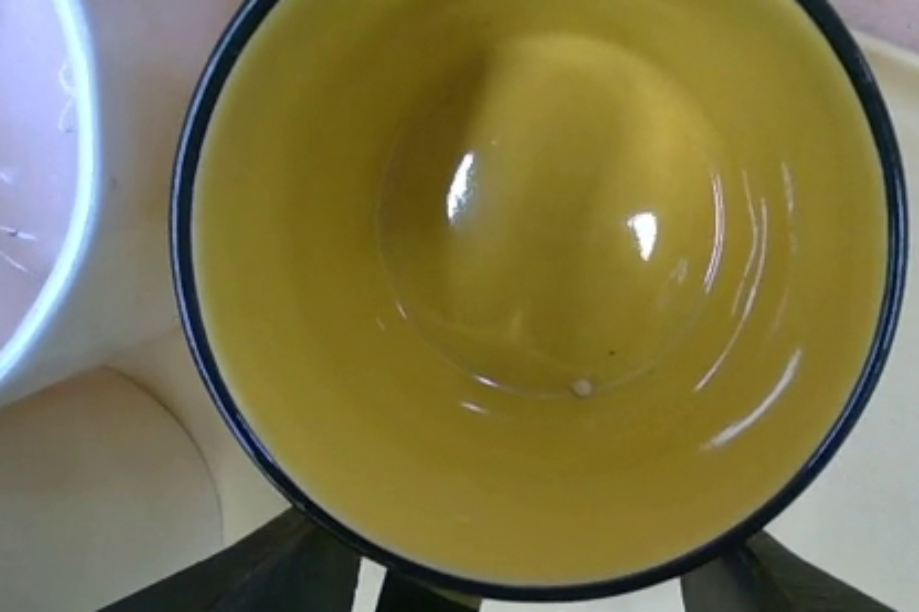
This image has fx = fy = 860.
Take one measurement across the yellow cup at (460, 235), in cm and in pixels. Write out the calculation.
Real span ~ 8.3 cm
Endpoints: (175, 235), (904, 235)
Span in pixels = 904 - 175 = 729 px
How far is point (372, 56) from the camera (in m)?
0.118
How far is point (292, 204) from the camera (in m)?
0.116
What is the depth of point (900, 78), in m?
0.176
